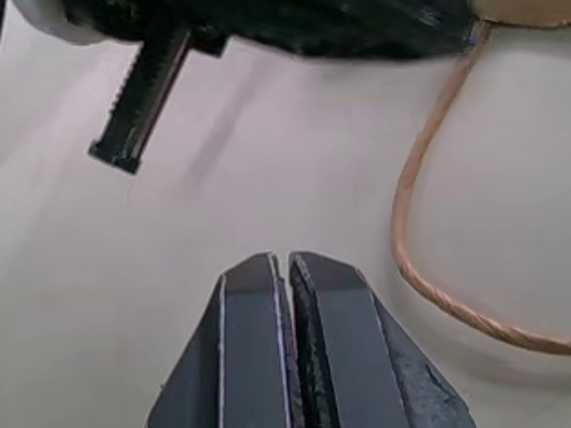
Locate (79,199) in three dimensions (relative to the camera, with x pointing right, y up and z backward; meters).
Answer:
(-0.077, 0.006, -0.266)

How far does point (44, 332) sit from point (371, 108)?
0.130 meters

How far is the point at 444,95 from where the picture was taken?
0.701ft

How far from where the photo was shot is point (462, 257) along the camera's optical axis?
18.3cm

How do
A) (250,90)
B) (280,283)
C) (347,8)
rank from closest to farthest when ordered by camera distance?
(280,283) < (347,8) < (250,90)

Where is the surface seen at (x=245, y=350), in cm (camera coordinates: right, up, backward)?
(-0.4, -1.4, -7.3)

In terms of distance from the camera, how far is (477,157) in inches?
7.76

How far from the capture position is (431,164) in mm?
203

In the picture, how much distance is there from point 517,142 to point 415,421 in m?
0.141

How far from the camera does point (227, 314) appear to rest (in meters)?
0.078

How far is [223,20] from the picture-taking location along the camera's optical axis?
177mm

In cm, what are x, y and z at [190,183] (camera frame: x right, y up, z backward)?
(-3.2, 1.1, -24.3)

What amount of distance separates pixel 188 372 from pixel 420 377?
2.3 cm

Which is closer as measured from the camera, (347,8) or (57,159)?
(347,8)

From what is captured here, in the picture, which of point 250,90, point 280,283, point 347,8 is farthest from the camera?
point 250,90

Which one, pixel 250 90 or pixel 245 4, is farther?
pixel 250 90

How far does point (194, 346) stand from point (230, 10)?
0.115 m

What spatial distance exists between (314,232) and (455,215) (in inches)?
1.57

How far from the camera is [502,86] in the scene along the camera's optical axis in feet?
0.675

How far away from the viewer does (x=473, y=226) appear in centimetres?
18.7

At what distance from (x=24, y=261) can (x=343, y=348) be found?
21.5cm

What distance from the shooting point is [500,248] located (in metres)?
0.180

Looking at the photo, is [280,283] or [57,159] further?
[57,159]
